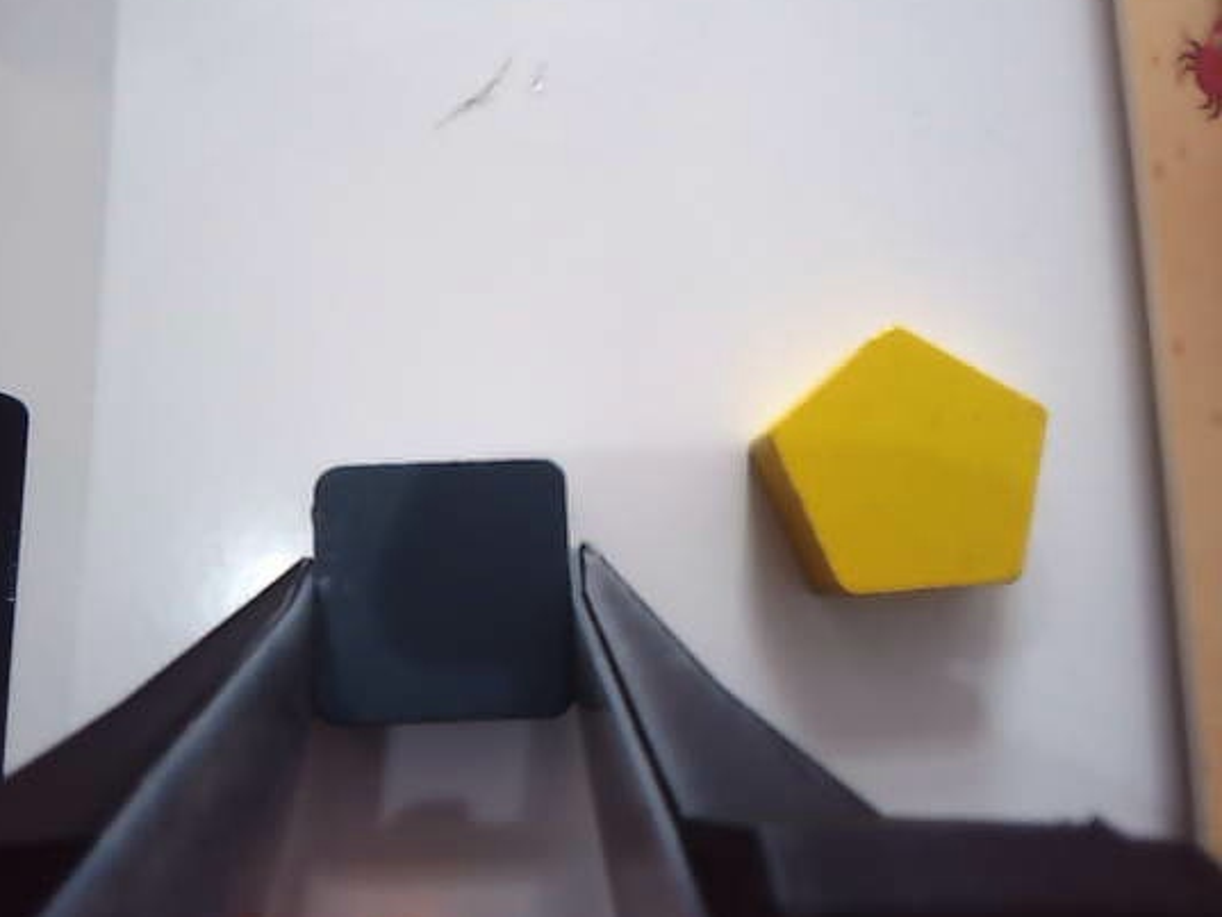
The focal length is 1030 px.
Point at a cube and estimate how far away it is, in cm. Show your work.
Position in the image: (440, 590)
Edge pixels: (437, 462), (446, 721)
Span in the image = √((446 − 437)² + (721 − 462)²) = 259 px
Actual span ≈ 3.1 cm
Depth = focal length × actual span ÷ span in the image = 1030 × 3.1 ÷ 259 = 12.3 cm
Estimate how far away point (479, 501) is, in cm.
12.7
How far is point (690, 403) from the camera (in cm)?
14.6
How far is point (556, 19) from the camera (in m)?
0.152
